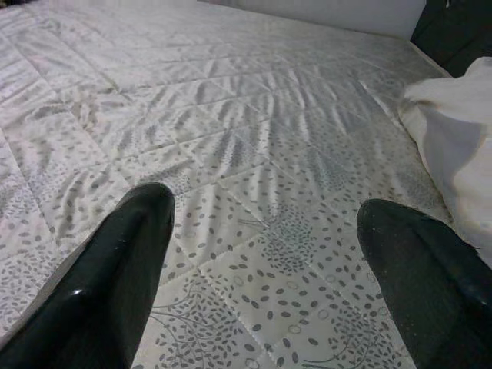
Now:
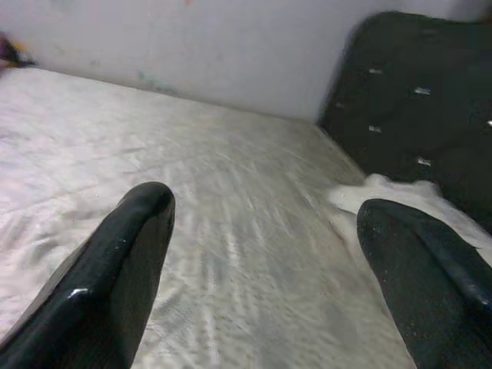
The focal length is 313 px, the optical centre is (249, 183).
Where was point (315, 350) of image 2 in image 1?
[351, 255]
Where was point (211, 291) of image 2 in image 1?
[221, 172]
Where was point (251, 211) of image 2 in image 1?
[301, 107]
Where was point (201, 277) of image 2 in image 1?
[213, 156]
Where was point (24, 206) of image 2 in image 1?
[45, 76]
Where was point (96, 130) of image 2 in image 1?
[144, 28]
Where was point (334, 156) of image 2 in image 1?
[430, 71]
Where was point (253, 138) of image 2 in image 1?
[323, 47]
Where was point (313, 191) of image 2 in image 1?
[391, 99]
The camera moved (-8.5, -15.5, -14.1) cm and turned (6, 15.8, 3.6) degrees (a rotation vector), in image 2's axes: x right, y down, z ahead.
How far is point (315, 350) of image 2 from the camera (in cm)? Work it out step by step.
Same point in image 1: (351, 255)
Lens distortion: small
Without the rotation = (351, 255) rotated by (-6, -15.8, -3.6) degrees = (268, 282)
Disparity in y = 282 - 350 = -68 px
Pixels from centre = 282 - 183 = 99 px
Depth = (focal length × move down - pixels from centre × move ahead) / disparity = (313 × (-15.5) - 99 × (-14.1)) / (-68) = (-4851.5 - (-1395.9)) / (-68) = -3455.6 / (-68) = 50.8 cm
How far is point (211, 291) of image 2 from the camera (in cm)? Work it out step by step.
Same point in image 1: (221, 172)
Lens distortion: small
Without the rotation = (221, 172) rotated by (-6, -15.8, -3.6) degrees = (130, 210)
Disparity in x = 130 - 211 = -81 px
Pixels from centre = 130 - 249 = -119 px
Depth = (focal length × move right - pixels from centre × move ahead) / disparity = (313 × (-8.5) - (-119) × (-14.1)) / (-81) = (-2660.5 - 1677.9) / (-81) = -4338.4 / (-81) = 53.6 cm
